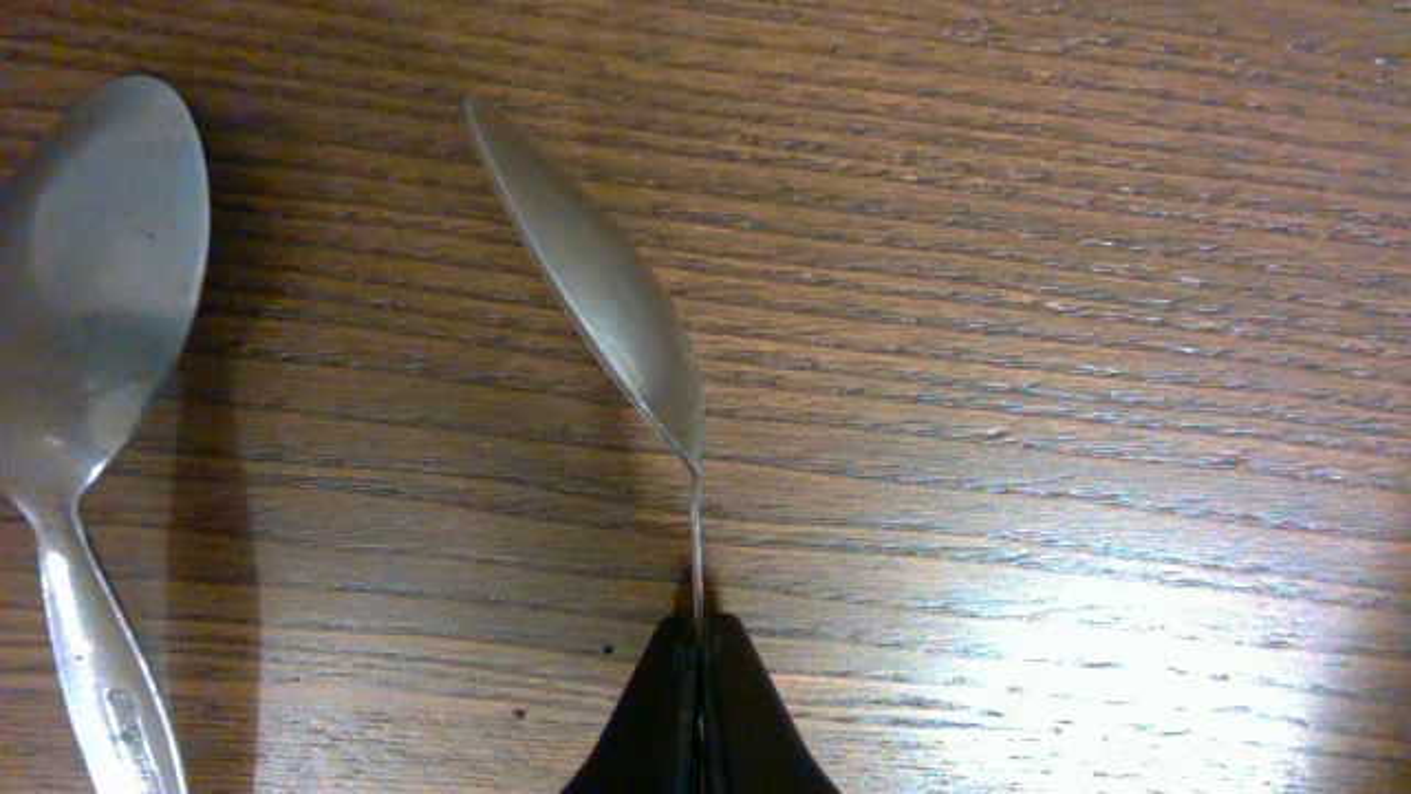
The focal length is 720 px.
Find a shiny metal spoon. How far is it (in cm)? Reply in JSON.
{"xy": [605, 285], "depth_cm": 8.3}
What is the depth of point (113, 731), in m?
0.088
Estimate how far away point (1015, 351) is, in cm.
8.9
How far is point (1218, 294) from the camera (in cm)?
8.8
